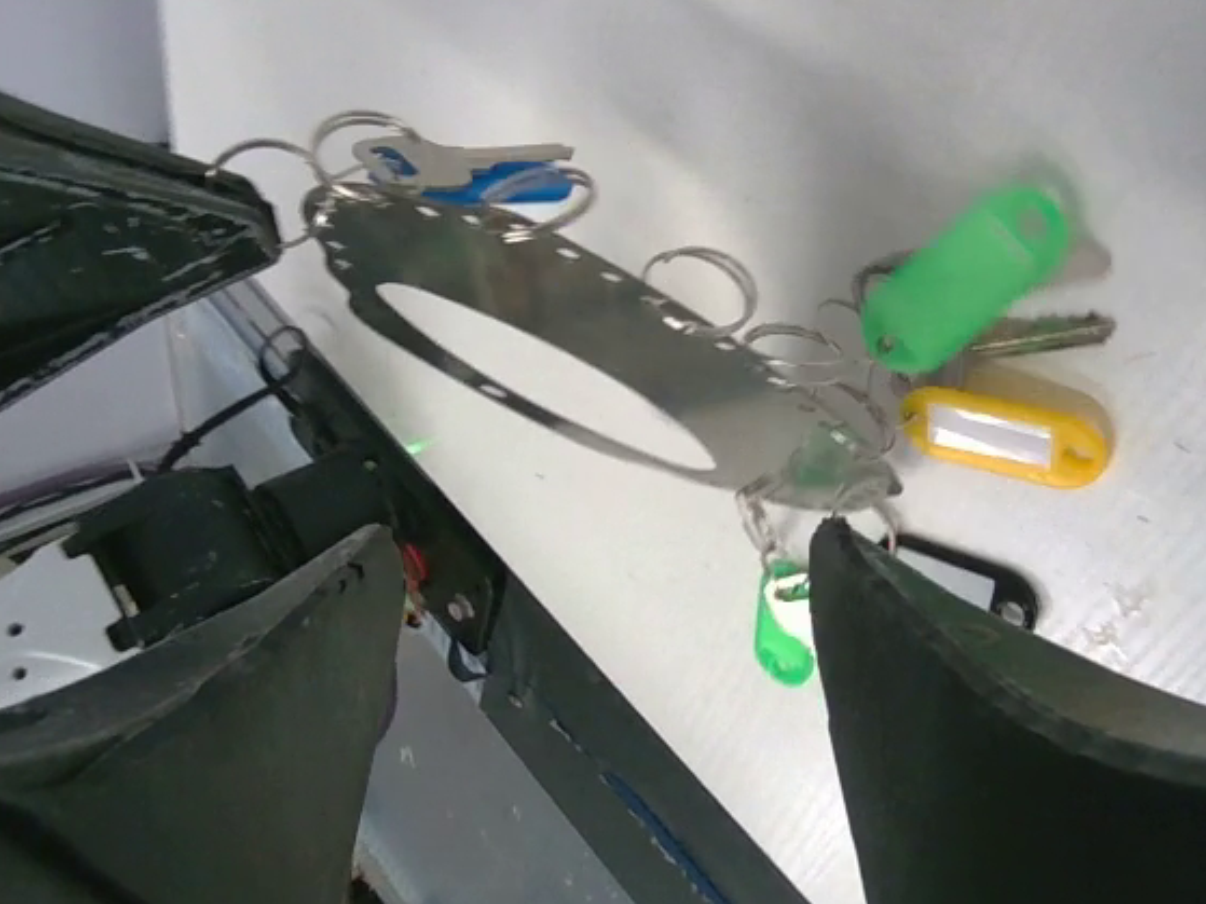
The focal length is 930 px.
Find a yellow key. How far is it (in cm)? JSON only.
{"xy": [1019, 441], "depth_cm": 22.4}
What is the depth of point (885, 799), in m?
0.11
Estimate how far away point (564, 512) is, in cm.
39.6
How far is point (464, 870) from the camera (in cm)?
64.9
